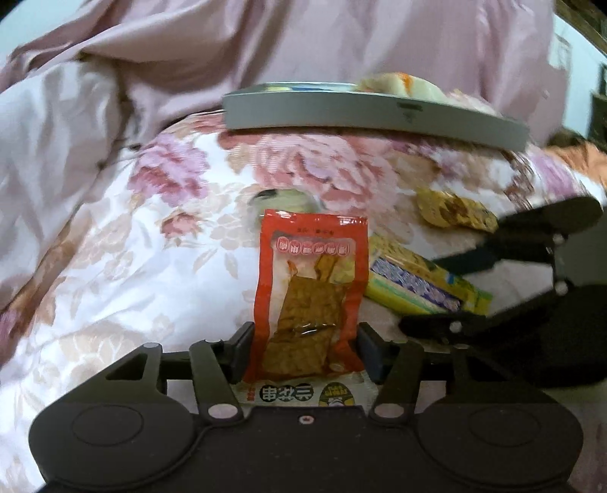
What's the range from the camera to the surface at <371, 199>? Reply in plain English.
Looks like 26.9 centimeters.
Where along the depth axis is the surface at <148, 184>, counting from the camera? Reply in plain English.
Approximately 25.1 centimeters.
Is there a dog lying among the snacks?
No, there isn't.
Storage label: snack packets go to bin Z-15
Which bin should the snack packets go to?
Bin Z-15
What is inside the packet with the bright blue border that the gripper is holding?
The packet's border is actually red-orange, and it holds brownish pieces of what looks like a snack.
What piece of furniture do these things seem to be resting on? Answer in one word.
Bed
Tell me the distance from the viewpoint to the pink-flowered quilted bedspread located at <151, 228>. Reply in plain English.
Estimated at 23.3 centimeters.
